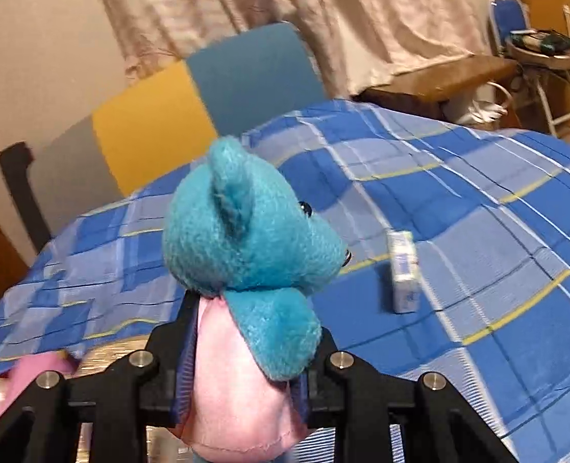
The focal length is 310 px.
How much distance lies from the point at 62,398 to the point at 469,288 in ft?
1.175

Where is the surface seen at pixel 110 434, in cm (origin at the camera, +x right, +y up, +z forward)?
(-3.3, -4.2, 4.7)

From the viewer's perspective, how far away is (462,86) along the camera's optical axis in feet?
2.530

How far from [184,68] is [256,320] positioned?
1.030m

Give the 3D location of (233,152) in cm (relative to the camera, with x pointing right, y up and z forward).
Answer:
(-1.5, 2.3, 8.8)

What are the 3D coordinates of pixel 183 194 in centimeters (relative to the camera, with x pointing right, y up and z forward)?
(-3.3, 1.2, 9.8)

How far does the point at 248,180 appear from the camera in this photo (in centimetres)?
9.0

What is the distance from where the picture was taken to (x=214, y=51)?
90.0cm

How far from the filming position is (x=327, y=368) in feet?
0.262

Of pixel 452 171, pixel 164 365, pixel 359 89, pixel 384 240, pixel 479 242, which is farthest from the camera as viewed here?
pixel 359 89

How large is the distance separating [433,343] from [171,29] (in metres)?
1.196

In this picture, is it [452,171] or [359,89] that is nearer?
[452,171]

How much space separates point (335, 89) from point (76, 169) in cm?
98.2

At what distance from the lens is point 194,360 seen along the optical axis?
0.087m

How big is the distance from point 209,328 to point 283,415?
0.118 ft

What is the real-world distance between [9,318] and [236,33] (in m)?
1.248

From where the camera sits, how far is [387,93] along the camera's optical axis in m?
0.899

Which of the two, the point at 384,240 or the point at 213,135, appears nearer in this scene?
the point at 384,240

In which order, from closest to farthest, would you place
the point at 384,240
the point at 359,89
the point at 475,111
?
the point at 384,240 < the point at 475,111 < the point at 359,89

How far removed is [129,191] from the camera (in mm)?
954

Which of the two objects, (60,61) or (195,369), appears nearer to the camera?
(195,369)

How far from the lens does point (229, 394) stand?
79 mm

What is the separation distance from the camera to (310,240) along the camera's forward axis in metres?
0.102
